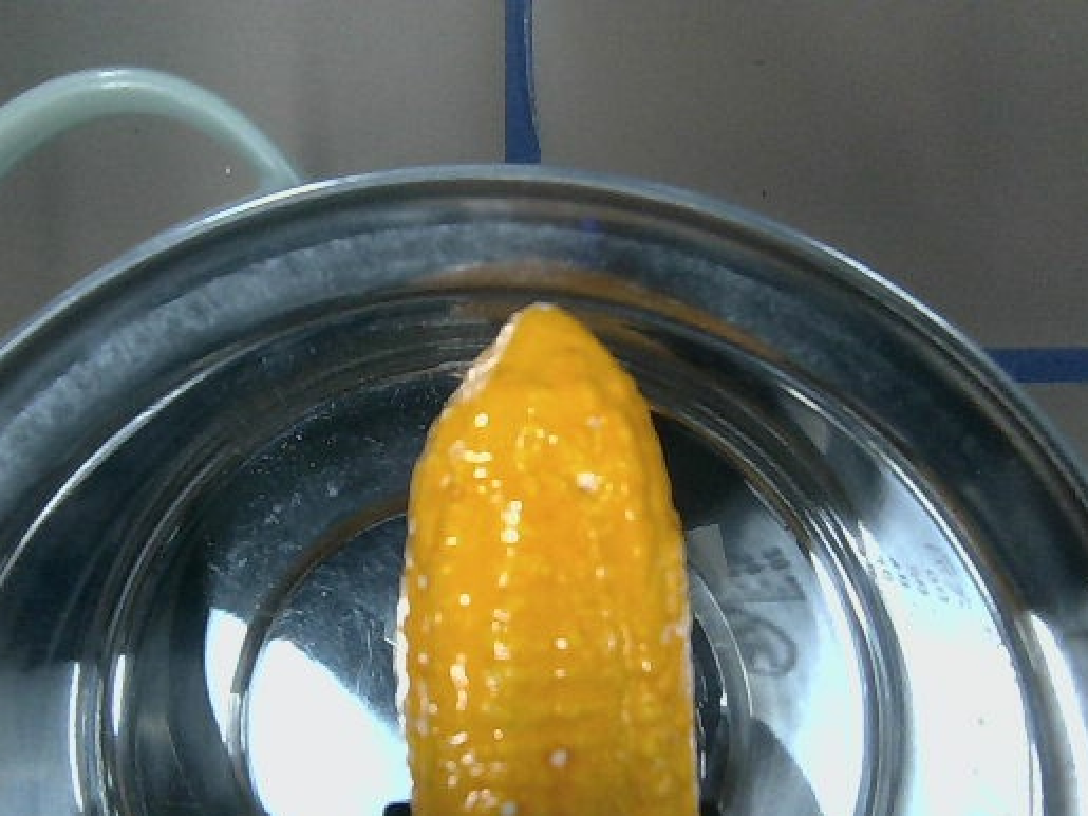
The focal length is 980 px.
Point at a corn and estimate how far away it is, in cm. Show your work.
Pixel: (546, 681)
Opposite edges: (401, 670), (690, 655)
Size in the image = sqrt((690 - 401)^2 + (670 - 655)^2) = 289 px
Actual size: about 4.0 cm
Distance from the camera = focal length * actual size / size in the image = 980 * 4.0 / 289 = 13.6 cm
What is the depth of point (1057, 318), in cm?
28.0
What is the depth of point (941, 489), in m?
0.170
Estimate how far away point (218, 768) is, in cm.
25.0
